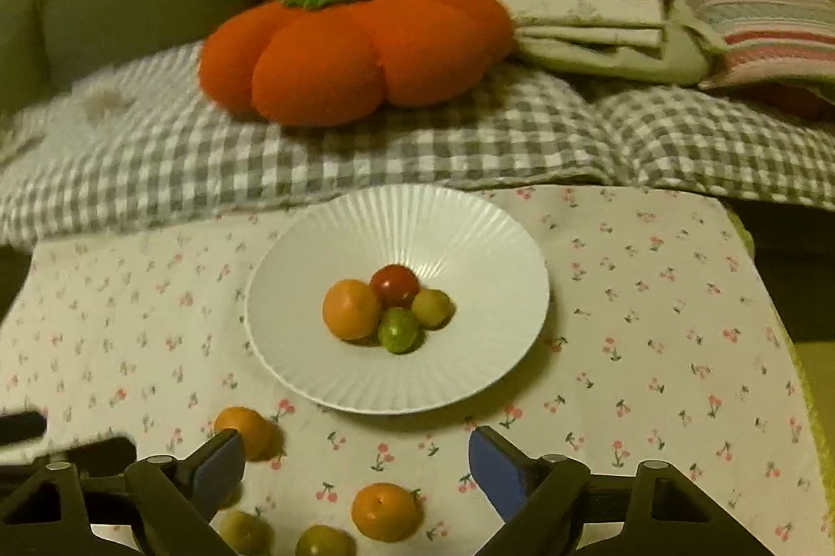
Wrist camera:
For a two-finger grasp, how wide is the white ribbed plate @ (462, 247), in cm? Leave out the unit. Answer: 21.0
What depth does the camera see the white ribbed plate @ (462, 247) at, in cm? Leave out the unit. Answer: 35.3
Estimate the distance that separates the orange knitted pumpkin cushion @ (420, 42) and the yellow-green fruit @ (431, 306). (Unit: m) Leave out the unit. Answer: 0.248
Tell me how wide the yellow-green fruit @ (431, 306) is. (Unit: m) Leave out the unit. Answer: 0.028
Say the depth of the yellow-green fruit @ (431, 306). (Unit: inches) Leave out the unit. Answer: 12.5
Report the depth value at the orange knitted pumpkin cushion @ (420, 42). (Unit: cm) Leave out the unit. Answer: 36.3
